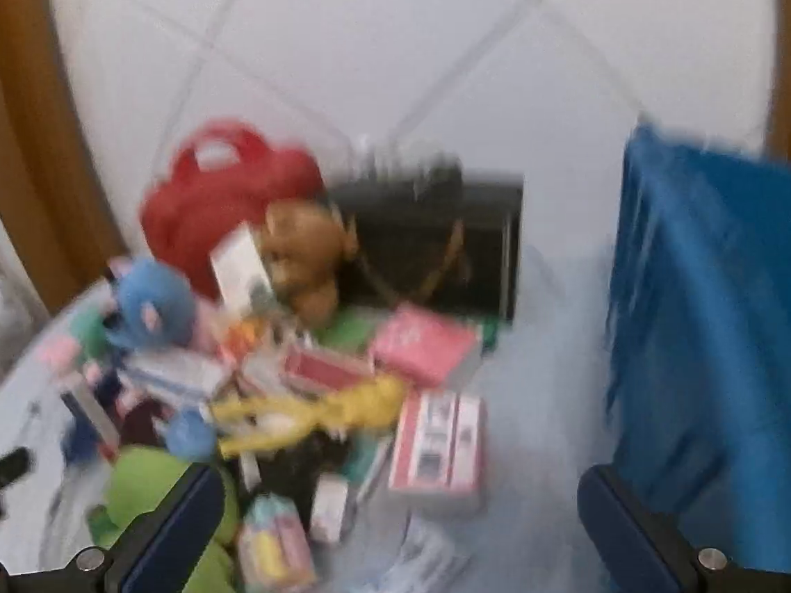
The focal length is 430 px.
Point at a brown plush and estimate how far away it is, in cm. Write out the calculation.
Pixel: (304, 241)
Endpoints: (286, 304), (320, 206)
Size in pixels = √((320 − 286)² + (304 − 206)²) = 104 px
True size ≈ 12.3 cm
Depth = focal length × true size / size in pixels = 430 × 12.3 / 104 = 50.9 cm
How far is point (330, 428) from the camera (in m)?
0.410
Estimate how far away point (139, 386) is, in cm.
41.4
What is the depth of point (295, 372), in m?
0.444
